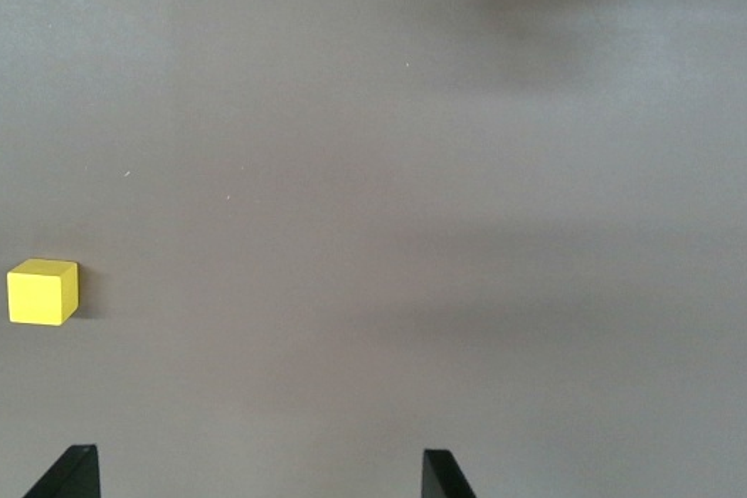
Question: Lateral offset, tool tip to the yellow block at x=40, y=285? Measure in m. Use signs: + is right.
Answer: -0.228

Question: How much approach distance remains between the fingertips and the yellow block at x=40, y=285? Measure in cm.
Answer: 34.7

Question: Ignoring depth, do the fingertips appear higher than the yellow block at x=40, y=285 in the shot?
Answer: no

